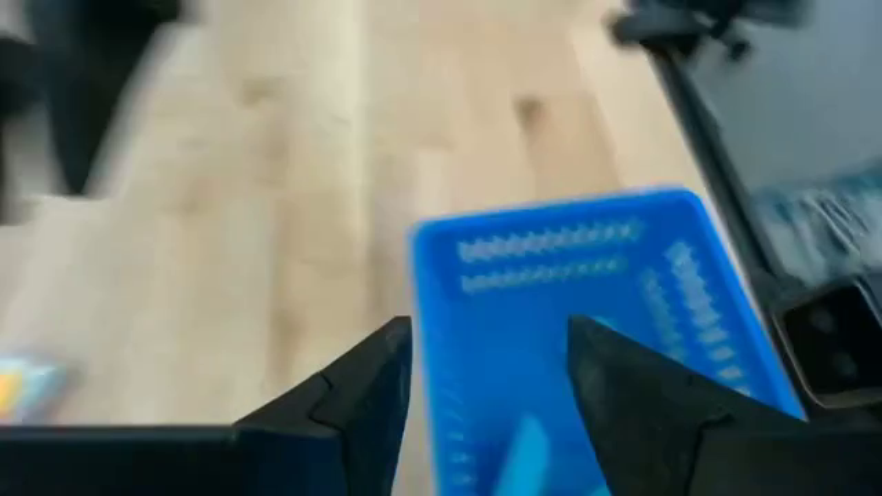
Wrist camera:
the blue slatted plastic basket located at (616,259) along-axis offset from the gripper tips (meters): 0.09
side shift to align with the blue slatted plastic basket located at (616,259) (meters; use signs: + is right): 0.07
